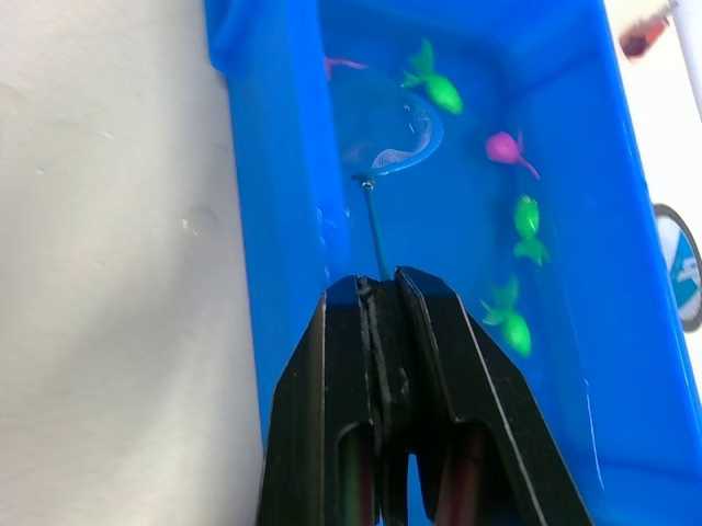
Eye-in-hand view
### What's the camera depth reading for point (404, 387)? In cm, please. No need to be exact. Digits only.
6

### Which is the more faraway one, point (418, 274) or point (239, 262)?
point (239, 262)

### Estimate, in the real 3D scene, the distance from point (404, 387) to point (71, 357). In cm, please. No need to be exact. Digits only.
12

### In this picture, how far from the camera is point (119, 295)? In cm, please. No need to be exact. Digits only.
15

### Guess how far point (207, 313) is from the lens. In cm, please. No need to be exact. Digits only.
16

